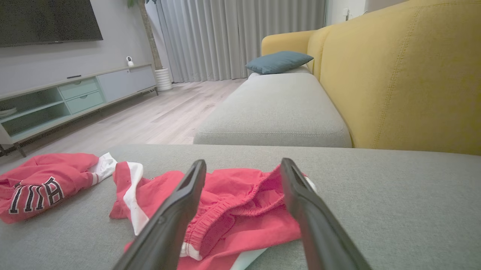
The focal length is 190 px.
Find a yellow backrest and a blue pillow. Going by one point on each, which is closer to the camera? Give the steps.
Yellow backrest: at (396, 65), depth ≈ 41.3 cm
Blue pillow: at (276, 63), depth ≈ 155.5 cm
Depths: 41.3 < 155.5
Closer to the camera: yellow backrest
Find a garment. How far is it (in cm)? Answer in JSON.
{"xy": [242, 222], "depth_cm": 24.0}
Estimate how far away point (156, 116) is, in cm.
206.1
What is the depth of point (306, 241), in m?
0.07
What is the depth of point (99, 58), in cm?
240.3
